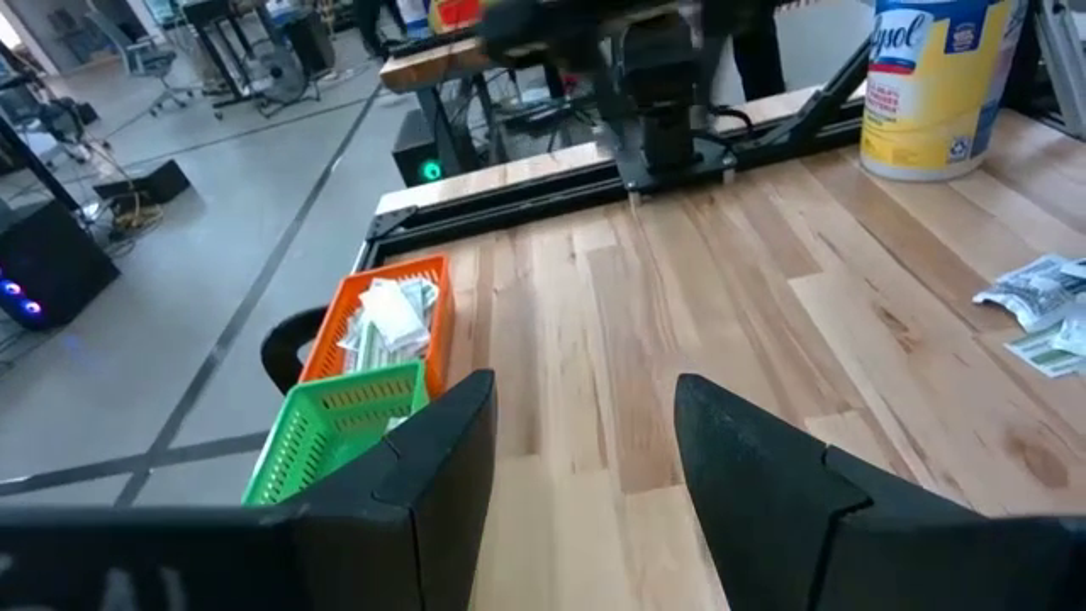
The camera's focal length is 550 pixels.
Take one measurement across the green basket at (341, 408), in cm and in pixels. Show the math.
Physical size ≈ 13.0 cm
Edge pixels: (257, 463), (422, 363)
Size in pixels = sqrt((422 - 257)^2 + (463 - 363)^2) = 193 px
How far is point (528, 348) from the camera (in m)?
0.484
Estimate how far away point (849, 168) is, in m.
0.576
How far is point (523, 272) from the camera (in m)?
0.578
